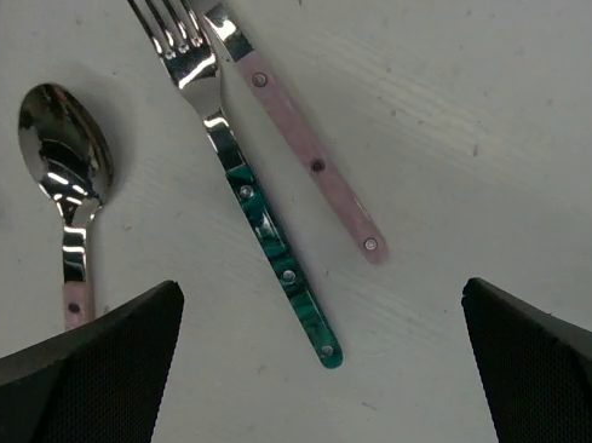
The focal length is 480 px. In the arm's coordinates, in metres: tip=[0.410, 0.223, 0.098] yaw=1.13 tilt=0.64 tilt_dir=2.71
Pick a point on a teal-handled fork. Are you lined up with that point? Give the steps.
Teal-handled fork: at (179, 40)
Going straight down, the gripper lands at: (326, 214)
Offset right in the image ≈ -0.066 m
Offset up in the image ≈ 0.082 m
Image right, in the arm's axes = (cos(yaw), sin(yaw)) = (cos(1.13), sin(1.13)) = (0.427, 0.904)
Image up, in the arm's axes = (-sin(yaw), cos(yaw)) = (-0.904, 0.427)
Move = offset right * image right + offset up * image up = -0.066 * (0.427, 0.904) + 0.082 * (-0.904, 0.427) = (-0.102, -0.025) m
Target = tip + move = (0.410, 0.223) + (-0.102, -0.025) = (0.308, 0.198) m
Length of the move = sqrt((-0.102)^2 + (-0.025)^2) = 0.105 m
Lined up (within 0.02 m)? 0.105 >= 0.02, so no
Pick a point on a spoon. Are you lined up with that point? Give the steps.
Spoon: at (64, 147)
Going straight down, the gripper lands at: (326, 214)
Offset right in the image ≈ -0.113 m
Offset up in the image ≈ 0.035 m
Image right, in the arm's axes = (cos(yaw), sin(yaw)) = (cos(1.13), sin(1.13)) = (0.427, 0.904)
Image up, in the arm's axes = (-sin(yaw), cos(yaw)) = (-0.904, 0.427)
Move = offset right * image right + offset up * image up = -0.113 * (0.427, 0.904) + 0.035 * (-0.904, 0.427) = (-0.080, -0.087) m
Target = tip + move = (0.410, 0.223) + (-0.080, -0.087) = (0.330, 0.136) m
Length of the move = sqrt((-0.080)^2 + (-0.087)^2) = 0.118 m
Lined up (within 0.02 m)? 0.118 >= 0.02, so no
